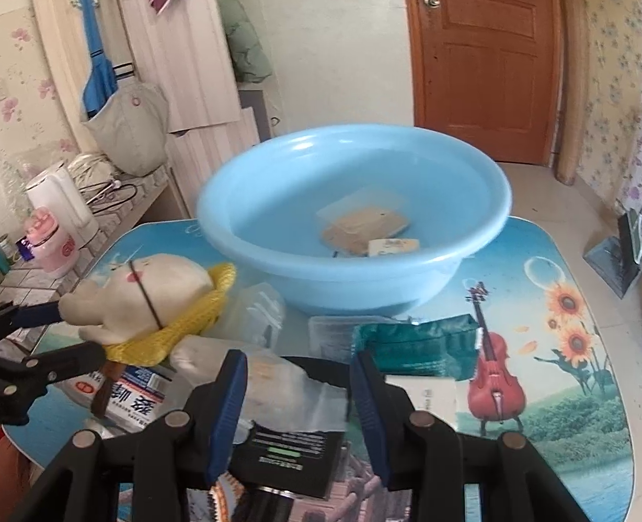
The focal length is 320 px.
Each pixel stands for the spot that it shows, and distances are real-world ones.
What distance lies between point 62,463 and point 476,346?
0.708 ft

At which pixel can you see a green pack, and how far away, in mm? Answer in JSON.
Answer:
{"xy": [417, 345], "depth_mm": 183}

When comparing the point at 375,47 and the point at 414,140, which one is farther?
the point at 375,47

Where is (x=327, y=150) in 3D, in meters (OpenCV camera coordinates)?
(0.008, -0.124, 0.345)

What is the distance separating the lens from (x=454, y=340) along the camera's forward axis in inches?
7.24

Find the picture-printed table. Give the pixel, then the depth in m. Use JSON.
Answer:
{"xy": [537, 392], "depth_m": 0.176}

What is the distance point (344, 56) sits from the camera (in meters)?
1.332

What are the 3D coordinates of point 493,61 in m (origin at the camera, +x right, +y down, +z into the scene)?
(0.890, -1.008, 1.222)

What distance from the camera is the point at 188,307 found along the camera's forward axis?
17.4cm

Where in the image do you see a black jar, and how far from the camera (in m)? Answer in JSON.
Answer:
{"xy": [265, 506], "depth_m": 0.128}

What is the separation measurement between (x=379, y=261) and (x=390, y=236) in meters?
0.164

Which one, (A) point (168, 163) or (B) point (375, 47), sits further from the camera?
(B) point (375, 47)

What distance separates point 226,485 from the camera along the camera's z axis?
0.420 feet

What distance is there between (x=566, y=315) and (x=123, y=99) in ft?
3.612

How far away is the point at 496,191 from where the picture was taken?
20.7cm

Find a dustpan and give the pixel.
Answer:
(617, 256)

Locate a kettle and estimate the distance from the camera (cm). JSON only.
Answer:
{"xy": [57, 203], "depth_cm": 54.1}

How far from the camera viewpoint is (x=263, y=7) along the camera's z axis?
1164 millimetres

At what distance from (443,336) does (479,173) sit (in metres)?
0.150

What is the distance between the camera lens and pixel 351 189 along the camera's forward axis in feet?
1.149

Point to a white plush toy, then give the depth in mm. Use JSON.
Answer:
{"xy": [157, 287], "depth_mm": 172}

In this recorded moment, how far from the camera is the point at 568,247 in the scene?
104.4 cm

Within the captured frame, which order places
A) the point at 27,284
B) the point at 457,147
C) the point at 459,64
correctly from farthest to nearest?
the point at 459,64 > the point at 27,284 > the point at 457,147
